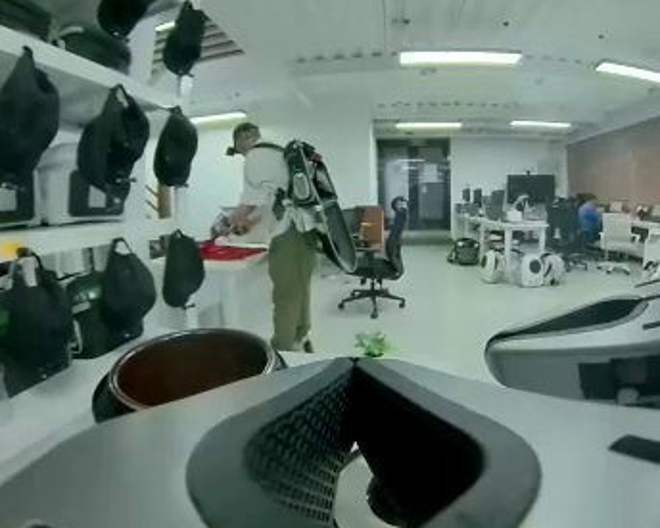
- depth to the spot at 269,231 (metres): 1.57
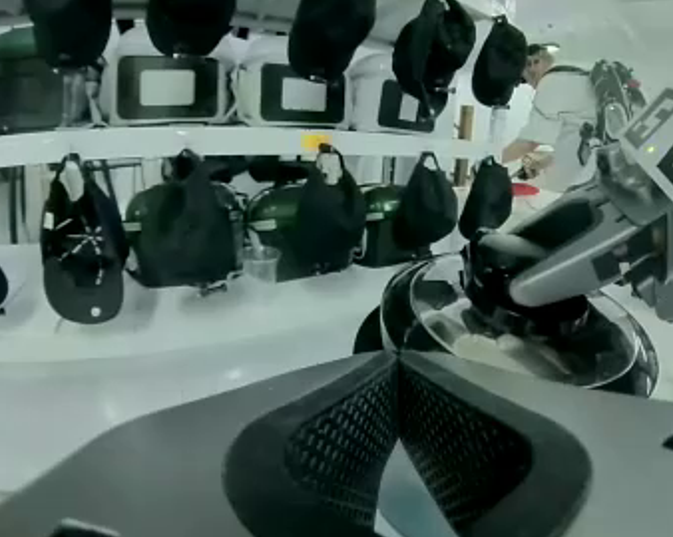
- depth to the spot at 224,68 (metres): 0.61
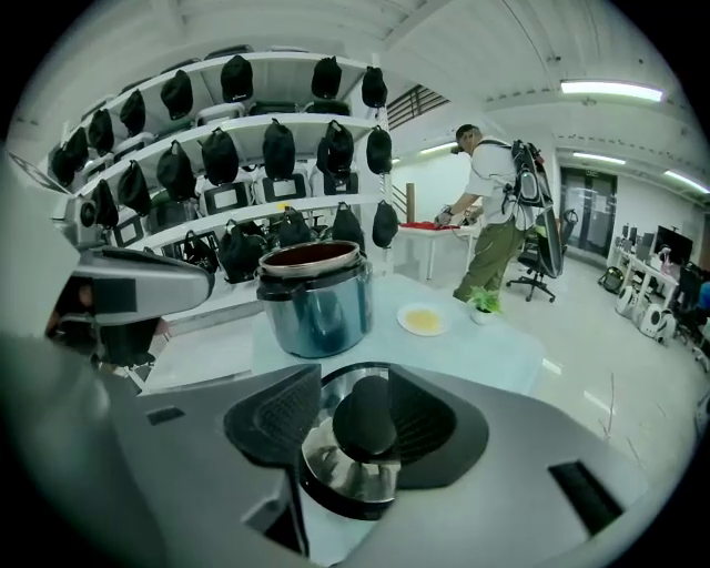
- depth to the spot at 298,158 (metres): 1.09
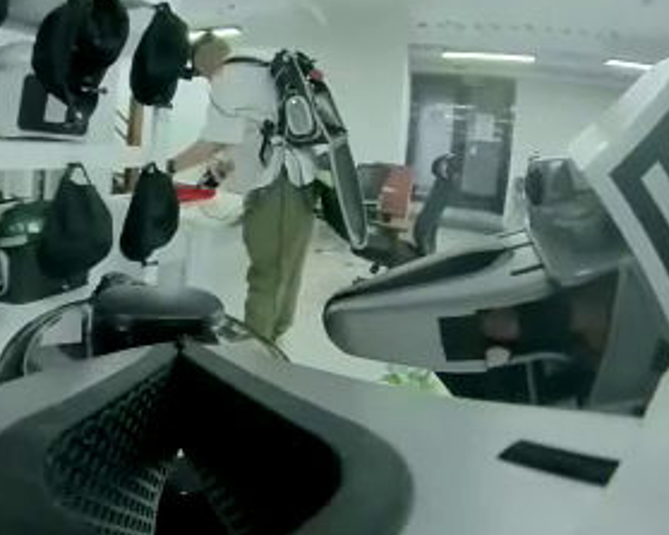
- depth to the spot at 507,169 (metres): 4.91
